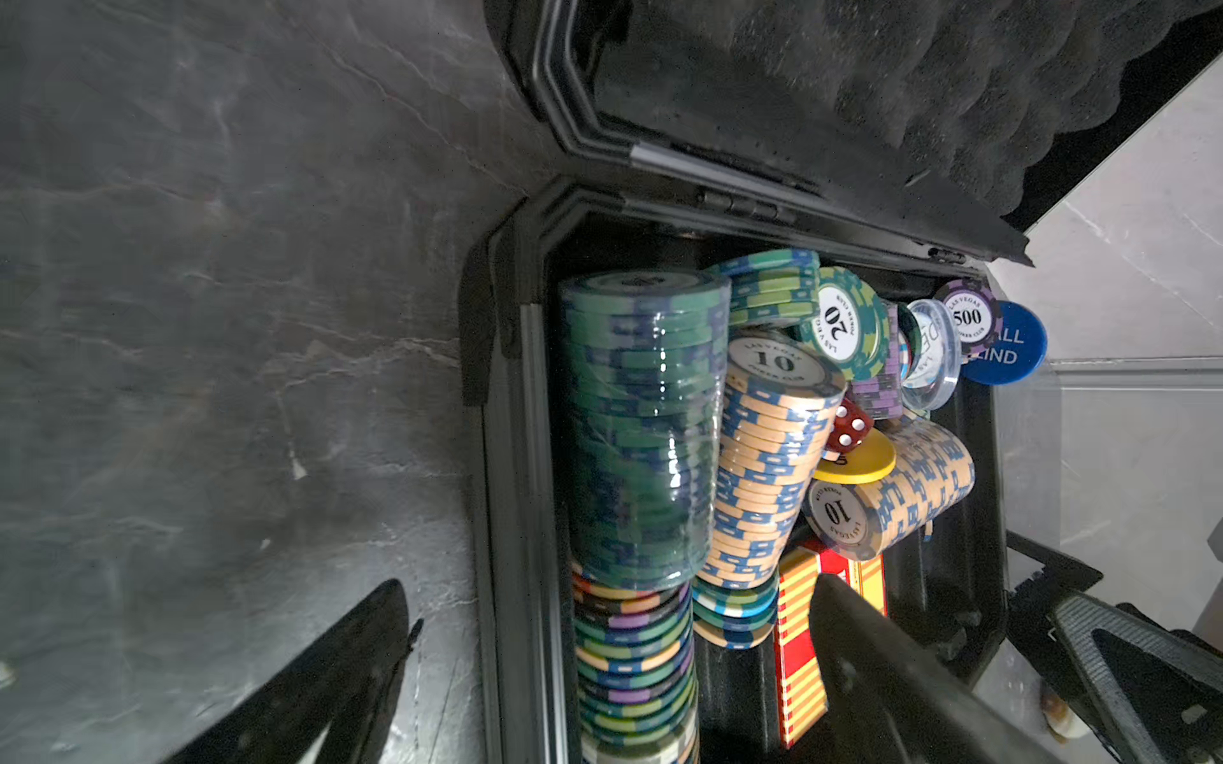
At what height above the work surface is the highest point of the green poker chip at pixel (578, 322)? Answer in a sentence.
The top of the green poker chip at pixel (578, 322) is 7.0cm above the work surface.
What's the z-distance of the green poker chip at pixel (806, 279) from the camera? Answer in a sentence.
From where the picture was taken, the green poker chip at pixel (806, 279) is about 12.0cm away.
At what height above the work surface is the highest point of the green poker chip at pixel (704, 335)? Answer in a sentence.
The top of the green poker chip at pixel (704, 335) is 7.0cm above the work surface.
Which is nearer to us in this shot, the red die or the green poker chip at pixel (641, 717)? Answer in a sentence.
Between the green poker chip at pixel (641, 717) and the red die, the nearer to the camera turns out to be the green poker chip.
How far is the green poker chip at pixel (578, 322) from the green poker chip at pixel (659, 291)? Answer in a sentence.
The segment joining the green poker chip at pixel (578, 322) and the green poker chip at pixel (659, 291) has a length of 1.7cm.
